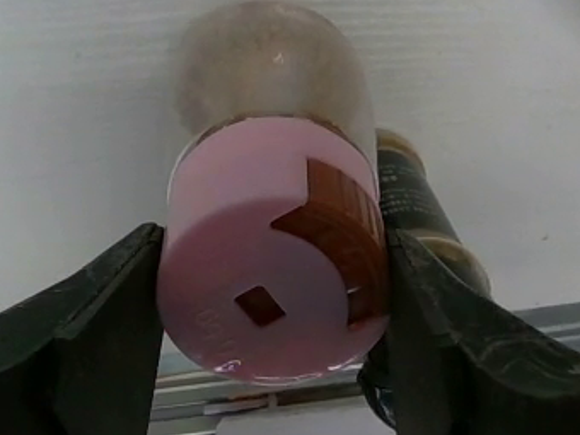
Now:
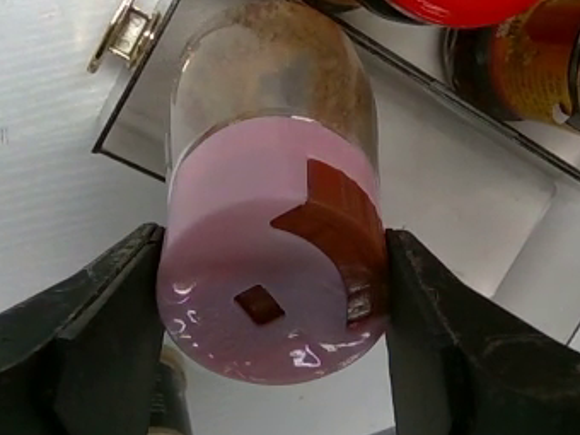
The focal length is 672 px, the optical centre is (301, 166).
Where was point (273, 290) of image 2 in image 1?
moved
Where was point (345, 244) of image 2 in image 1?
moved
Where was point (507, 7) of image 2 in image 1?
moved
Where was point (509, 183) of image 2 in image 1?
out of view
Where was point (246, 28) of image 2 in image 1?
moved
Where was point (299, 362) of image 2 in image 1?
moved
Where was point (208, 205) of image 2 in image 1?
moved
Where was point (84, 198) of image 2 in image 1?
out of view
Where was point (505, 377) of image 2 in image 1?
on the gripper
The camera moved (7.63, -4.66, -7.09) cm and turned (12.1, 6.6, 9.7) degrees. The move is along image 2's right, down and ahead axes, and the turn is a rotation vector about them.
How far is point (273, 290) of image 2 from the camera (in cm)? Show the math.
Same point in image 1: it moved, so can't triangulate
Estimated depth ≈ 12.8 cm
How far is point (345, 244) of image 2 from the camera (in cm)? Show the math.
Same point in image 1: it moved, so can't triangulate
Estimated depth ≈ 12.5 cm
